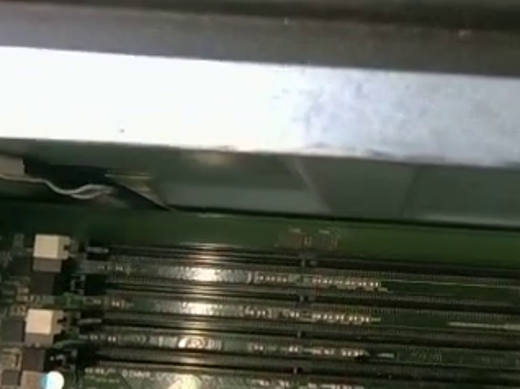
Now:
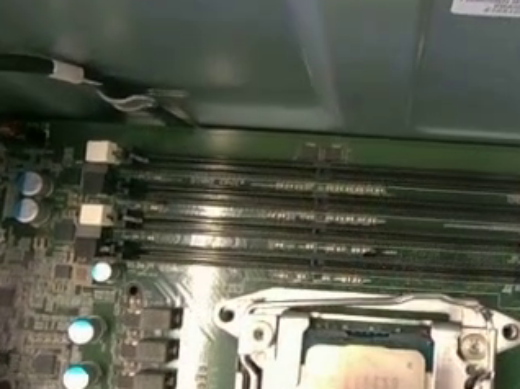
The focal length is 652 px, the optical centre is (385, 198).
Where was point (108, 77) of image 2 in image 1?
[57, 166]
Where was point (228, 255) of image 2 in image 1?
[200, 359]
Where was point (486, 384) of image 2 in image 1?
out of view
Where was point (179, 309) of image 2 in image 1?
out of view
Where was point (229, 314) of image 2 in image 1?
out of view
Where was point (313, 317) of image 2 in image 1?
out of view
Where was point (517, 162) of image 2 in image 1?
out of view
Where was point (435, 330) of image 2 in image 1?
out of view
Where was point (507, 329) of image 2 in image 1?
out of view
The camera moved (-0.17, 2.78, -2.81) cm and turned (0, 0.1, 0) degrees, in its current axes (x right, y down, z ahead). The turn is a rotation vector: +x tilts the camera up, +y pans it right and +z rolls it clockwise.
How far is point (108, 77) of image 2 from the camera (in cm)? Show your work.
Same point in image 1: (57, 166)
Lens distortion: small
Without the rotation = (57, 166) rotated by (0, -0.1, 0) degrees = (56, 166)
Disparity in y = 166 − 77 = 89 px
Pixels from centre = 166 − 198 = -32 px
Depth = (focal length × move down − pixels from centre × move ahead) / disparity = (652 × 2.78 − (-32) × (-2.81)) / 89 = (1812.56 − 89.92) / 89 = 1722.64 / 89 = 19.4 cm
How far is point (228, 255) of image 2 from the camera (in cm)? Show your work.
Same point in image 1: (200, 359)
Lens distortion: small
Without the rotation = (200, 359) rotated by (0, -0.1, 0) degrees = (199, 359)
Disparity in y = 359 − 255 = 104 px
Pixels from centre = 359 − 198 = 161 px
Depth = (focal length × move down − pixels from centre × move ahead) / disparity = (652 × 2.78 − 161 × (-2.81)) / 104 = (1812.56 − (-452.41)) / 104 = 2264.97 / 104 = 21.8 cm
